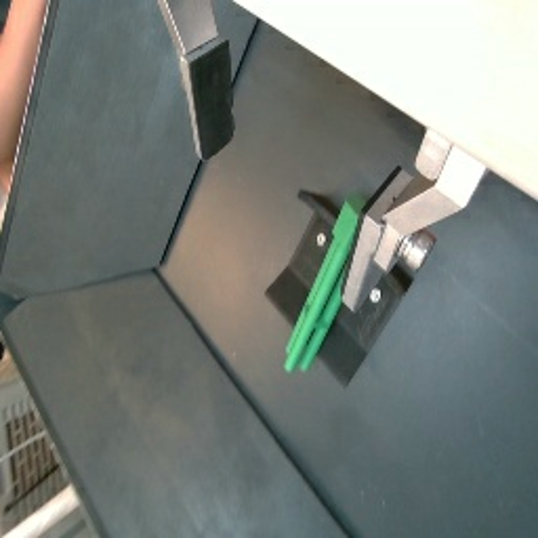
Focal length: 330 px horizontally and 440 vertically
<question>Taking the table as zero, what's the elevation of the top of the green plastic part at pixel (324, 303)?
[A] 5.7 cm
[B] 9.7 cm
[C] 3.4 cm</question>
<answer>[B] 9.7 cm</answer>
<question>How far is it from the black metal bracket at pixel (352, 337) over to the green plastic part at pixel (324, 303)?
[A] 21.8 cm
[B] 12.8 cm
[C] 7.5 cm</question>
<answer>[C] 7.5 cm</answer>
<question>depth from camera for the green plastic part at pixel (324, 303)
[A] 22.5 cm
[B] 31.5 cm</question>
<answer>[B] 31.5 cm</answer>
